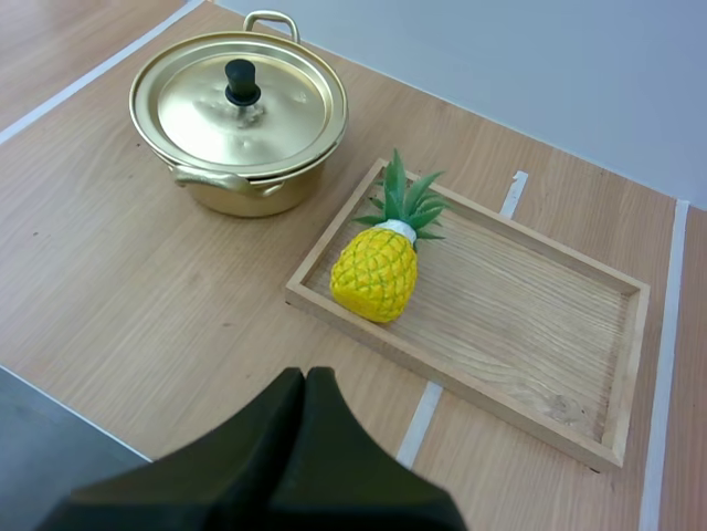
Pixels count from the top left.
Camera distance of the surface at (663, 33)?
I'd say 13.8 in.
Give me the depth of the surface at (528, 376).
It's about 12.7 in away.
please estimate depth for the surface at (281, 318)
It's roughly 13.1 in from the lens.
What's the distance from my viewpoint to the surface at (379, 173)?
About 15.5 in from the camera.
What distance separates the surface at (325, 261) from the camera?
The camera is 13.9 in from the surface at (325, 261).
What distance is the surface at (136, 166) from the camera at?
Depth: 15.5 in.
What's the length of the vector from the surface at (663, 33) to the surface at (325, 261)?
That's roughly 13.2 in.
